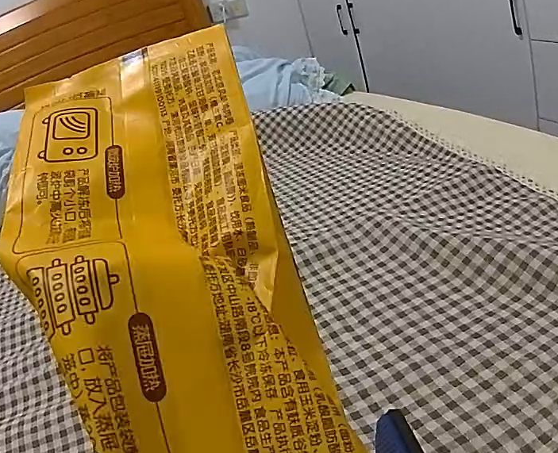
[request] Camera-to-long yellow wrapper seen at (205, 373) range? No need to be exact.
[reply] 96 mm
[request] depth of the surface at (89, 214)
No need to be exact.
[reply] 122 mm
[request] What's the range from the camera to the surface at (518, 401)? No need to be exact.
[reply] 246 mm
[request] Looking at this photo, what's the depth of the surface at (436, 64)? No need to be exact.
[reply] 1405 mm
